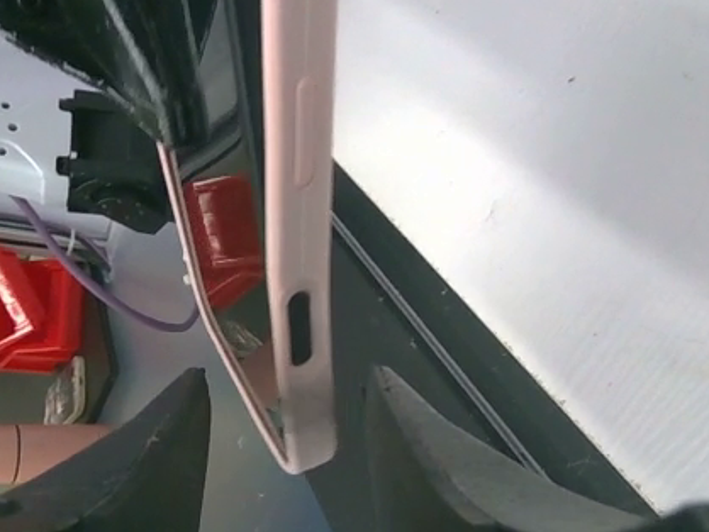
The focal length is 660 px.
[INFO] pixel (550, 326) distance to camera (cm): 30.0
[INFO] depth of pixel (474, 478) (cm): 8.4
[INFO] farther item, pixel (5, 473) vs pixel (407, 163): pixel (5, 473)
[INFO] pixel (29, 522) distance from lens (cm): 6.1
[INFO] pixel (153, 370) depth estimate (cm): 65.9
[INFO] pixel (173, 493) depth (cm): 9.4
